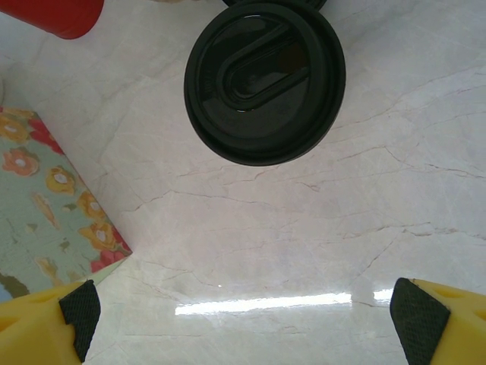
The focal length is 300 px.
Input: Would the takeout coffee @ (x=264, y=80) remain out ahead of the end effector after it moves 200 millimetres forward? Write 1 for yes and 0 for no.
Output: 0
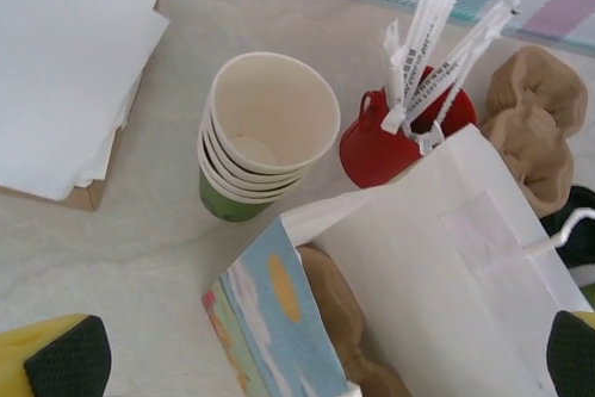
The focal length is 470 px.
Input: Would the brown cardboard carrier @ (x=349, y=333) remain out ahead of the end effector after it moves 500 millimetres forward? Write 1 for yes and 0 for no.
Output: 0
